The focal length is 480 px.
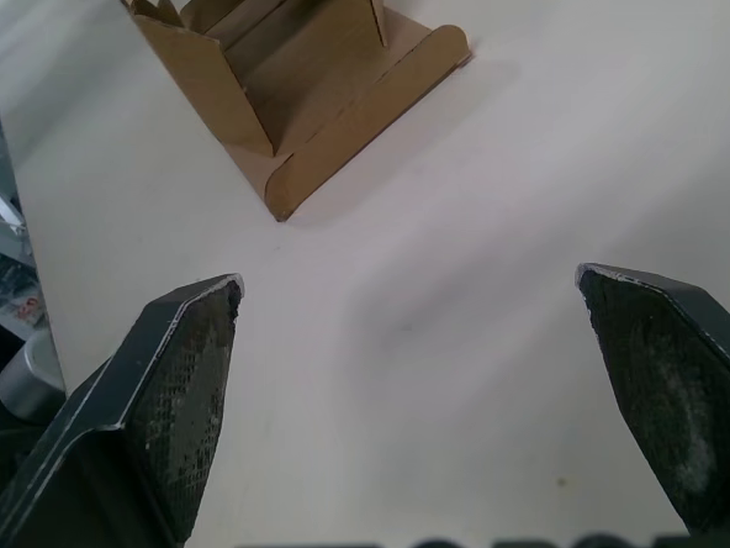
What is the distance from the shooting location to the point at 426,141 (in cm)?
18.2

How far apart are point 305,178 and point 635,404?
0.140 m

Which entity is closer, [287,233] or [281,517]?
[281,517]

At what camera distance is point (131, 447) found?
0.190 feet

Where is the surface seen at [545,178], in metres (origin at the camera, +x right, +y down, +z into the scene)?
(0.058, -0.031, 0.153)

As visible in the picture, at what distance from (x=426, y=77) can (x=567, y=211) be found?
0.083 metres

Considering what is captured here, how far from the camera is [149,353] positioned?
0.066m

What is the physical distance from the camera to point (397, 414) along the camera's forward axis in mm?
134

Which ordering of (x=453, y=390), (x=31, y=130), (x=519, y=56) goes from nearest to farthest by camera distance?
(x=453, y=390) < (x=519, y=56) < (x=31, y=130)

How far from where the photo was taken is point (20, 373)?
0.385m

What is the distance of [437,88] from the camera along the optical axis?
19.3 centimetres

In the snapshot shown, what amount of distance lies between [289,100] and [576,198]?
132 mm

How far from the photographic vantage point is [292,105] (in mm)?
211

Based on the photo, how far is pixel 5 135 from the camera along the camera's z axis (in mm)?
335

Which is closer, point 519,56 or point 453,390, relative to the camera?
point 453,390

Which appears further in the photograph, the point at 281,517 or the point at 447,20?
the point at 447,20

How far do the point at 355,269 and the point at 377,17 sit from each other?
112 millimetres

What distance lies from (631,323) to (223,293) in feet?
0.245

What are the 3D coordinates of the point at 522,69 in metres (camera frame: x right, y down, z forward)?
(0.060, -0.078, 0.181)

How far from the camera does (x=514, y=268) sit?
141 millimetres

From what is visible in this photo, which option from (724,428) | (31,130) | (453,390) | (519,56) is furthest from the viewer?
(31,130)

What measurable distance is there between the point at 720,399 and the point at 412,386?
8.3cm

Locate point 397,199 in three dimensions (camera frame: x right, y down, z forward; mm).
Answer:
(12, -27, 174)
